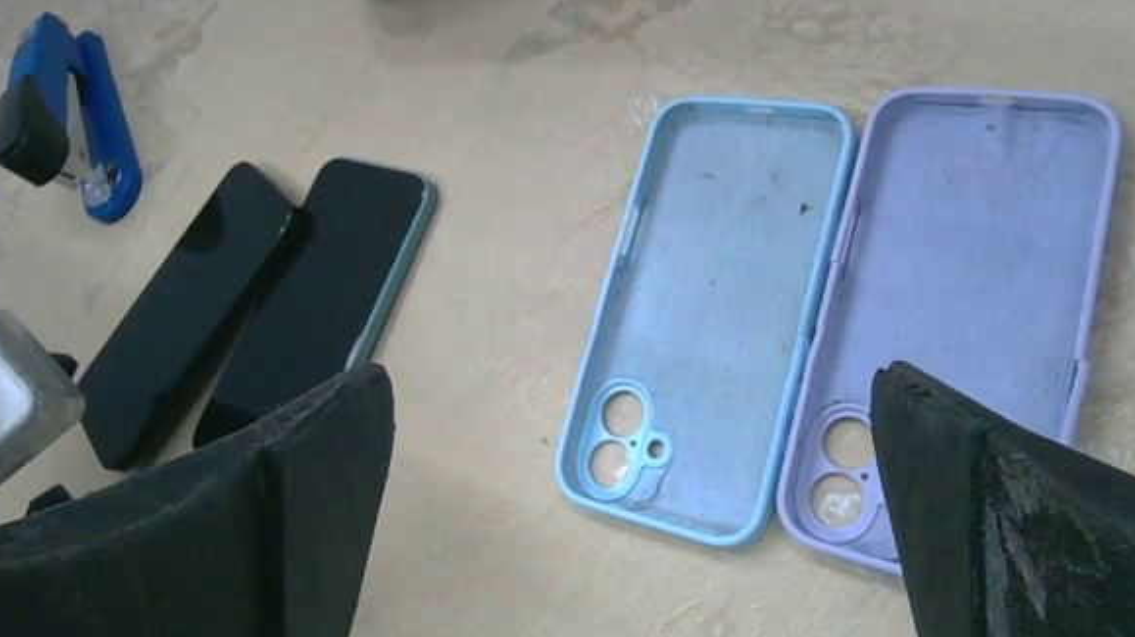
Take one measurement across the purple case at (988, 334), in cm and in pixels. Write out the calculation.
True size ≈ 7.7 cm
Opposite edges: (824, 294), (1086, 359)
Size in pixels = √((1086 - 824)² + (359 - 294)²) = 270 px
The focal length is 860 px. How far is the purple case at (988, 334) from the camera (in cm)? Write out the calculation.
Depth = focal length × true size / size in pixels = 860 × 7.7 / 270 = 24.5 cm
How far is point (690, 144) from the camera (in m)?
0.316
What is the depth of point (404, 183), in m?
0.366
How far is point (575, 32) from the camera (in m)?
0.362
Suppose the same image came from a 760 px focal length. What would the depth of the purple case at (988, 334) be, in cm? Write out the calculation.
Depth = focal length × true size / size in pixels = 760 × 7.7 / 270 = 21.7 cm
